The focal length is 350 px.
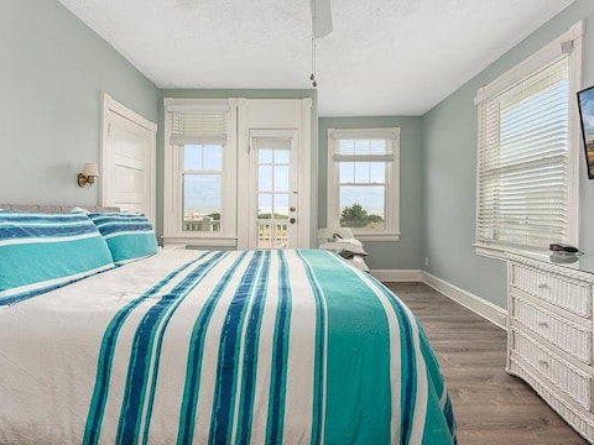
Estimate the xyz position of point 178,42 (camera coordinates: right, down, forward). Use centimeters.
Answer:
(-111, -169, 325)

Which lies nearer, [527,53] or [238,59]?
[527,53]

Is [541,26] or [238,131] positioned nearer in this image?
[541,26]

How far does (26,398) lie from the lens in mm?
1045

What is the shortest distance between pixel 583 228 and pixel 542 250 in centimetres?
50

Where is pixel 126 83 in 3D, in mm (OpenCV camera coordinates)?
(-1763, -1442, 3585)

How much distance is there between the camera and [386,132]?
552 centimetres

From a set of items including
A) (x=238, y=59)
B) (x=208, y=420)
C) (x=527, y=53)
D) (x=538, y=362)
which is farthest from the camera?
(x=238, y=59)

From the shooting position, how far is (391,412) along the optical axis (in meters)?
1.02

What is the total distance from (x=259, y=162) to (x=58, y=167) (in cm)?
230

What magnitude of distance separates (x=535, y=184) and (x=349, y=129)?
10.00 ft

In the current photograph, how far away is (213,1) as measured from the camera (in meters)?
2.63

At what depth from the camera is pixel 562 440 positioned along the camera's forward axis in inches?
66.7

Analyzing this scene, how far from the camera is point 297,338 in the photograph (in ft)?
3.50

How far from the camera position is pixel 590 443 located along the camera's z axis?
5.45ft

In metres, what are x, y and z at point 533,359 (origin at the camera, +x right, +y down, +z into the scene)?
(1.43, 0.82, 2.11)

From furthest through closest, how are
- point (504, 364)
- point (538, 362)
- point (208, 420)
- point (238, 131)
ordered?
1. point (238, 131)
2. point (504, 364)
3. point (538, 362)
4. point (208, 420)

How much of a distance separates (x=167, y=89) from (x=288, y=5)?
7.75 feet

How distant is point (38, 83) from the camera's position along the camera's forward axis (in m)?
2.35

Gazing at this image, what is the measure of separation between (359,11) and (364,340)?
8.57 feet

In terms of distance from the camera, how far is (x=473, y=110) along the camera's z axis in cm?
400

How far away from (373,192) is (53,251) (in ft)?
15.5
